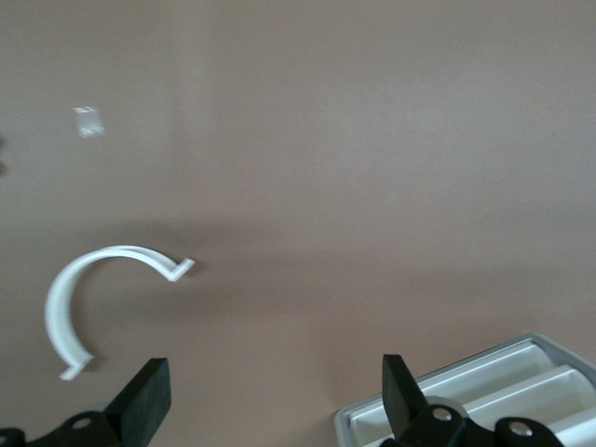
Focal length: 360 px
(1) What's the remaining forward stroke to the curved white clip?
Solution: around 23.7 cm
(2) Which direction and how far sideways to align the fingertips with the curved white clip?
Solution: 25.5 cm left
